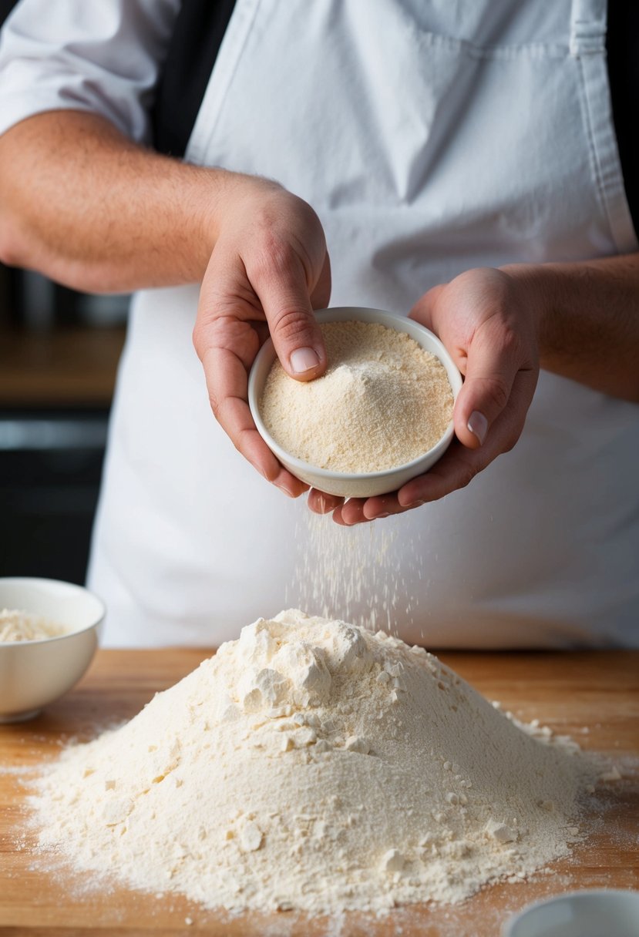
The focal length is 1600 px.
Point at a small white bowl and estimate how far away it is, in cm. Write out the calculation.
Position in the image: (346, 478)
Opposite edges: (314, 487), (408, 319)
Apparent size = sqrt((408 - 314)**2 + (487 - 319)**2) = 193 px
Physical size ~ 10.6 cm
Depth = focal length * physical size / apparent size = 1600 * 10.6 / 193 = 87.9 cm
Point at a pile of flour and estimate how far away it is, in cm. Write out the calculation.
Position in the image: (313, 780)
Opposite edges: (39, 787), (586, 772)
Apparent size = sqrt((586 - 39)**2 + (787 - 772)**2) = 547 px
Physical size ~ 30.0 cm
Depth = focal length * physical size / apparent size = 1600 * 30.0 / 547 = 87.8 cm
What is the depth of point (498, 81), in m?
1.076
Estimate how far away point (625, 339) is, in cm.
107.1
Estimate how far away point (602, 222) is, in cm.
108.1
